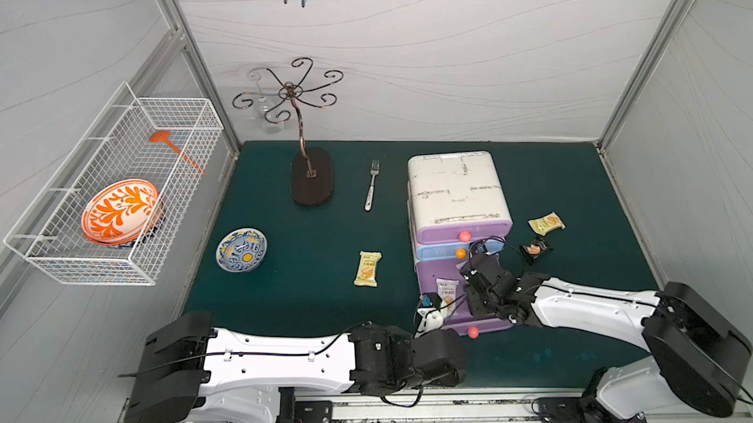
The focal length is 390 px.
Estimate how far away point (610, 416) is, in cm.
64.3
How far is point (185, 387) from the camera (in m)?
0.401
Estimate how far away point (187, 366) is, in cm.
46.1
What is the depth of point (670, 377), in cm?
45.9
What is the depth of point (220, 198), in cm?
115.2
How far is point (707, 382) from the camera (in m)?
0.430
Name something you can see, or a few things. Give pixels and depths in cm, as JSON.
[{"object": "gold cookie packet one", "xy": [367, 266], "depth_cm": 94.8}, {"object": "black cookie packet one", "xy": [530, 253], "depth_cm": 98.4}, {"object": "gold cookie packet two", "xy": [543, 226], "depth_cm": 103.1}, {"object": "silver fork", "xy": [374, 169], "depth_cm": 116.2}, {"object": "black metal mug tree", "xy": [311, 174], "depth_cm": 112.9}]
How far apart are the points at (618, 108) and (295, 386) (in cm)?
112.6
